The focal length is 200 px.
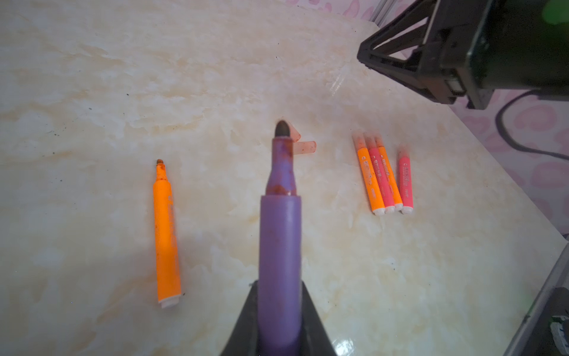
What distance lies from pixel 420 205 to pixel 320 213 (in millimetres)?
182

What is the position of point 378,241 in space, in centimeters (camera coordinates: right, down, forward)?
(12.7, 7.5, 24.8)

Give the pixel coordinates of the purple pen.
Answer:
(279, 234)

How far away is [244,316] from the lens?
0.07 metres

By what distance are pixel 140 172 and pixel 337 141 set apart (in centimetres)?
26.0

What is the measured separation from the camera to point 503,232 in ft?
1.12

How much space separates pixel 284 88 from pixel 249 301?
0.31 m

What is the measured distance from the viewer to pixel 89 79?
224mm

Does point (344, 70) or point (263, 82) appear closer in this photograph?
point (263, 82)

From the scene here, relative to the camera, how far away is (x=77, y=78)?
220 millimetres

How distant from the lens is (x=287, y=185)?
0.227ft

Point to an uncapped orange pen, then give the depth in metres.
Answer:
[166, 234], 0.165 metres

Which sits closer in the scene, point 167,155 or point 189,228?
point 189,228

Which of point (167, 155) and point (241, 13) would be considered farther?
point (241, 13)

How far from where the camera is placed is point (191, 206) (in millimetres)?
195

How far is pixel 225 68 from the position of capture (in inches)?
12.08

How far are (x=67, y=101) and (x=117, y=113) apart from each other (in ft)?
0.15

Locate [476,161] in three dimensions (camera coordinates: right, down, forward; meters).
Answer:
(0.434, -0.033, 0.432)

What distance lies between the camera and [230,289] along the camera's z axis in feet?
0.57
